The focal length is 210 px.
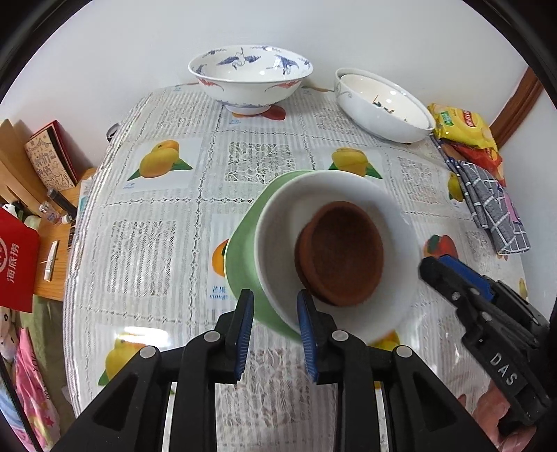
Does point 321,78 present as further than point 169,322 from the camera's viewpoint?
Yes

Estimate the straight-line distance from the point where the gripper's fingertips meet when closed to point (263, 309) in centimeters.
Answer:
1.5

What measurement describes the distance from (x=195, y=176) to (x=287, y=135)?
13.5 centimetres

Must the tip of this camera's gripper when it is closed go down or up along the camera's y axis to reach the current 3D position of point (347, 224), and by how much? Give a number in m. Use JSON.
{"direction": "up", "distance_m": 0.047}

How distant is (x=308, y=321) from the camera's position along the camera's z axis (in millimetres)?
89

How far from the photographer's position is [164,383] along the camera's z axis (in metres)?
0.06

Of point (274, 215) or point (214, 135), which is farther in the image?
point (214, 135)

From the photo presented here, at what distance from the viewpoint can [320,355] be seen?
70mm

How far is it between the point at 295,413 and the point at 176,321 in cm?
13.4

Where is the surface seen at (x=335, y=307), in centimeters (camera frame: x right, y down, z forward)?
(4.0, 4.5, 13.6)

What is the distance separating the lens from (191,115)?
26.8cm

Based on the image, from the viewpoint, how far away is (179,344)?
0.514 ft

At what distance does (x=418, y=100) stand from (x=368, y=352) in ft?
1.51

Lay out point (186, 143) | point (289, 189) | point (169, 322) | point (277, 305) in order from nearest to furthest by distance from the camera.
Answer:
point (277, 305)
point (289, 189)
point (169, 322)
point (186, 143)

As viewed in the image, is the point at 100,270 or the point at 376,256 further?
the point at 100,270

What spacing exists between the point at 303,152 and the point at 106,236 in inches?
10.15

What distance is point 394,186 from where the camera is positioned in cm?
25.7

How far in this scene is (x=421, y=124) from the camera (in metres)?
0.28

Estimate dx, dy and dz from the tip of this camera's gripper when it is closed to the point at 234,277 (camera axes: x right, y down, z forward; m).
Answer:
(-0.029, -0.009, 0.019)

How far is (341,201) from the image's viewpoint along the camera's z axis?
141 mm

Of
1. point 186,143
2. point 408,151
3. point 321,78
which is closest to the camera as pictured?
point 186,143

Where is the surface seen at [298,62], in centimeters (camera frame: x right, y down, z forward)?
(3.6, -28.5, 24.9)

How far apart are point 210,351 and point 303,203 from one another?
0.11 meters

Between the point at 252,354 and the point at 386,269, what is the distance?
13.0cm

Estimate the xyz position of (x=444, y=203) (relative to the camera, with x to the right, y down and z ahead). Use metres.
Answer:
(0.275, -0.062, 0.264)

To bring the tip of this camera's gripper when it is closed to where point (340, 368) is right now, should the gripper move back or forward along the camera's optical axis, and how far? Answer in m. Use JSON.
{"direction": "back", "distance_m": 0.066}

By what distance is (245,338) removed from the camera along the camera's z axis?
3.47 inches
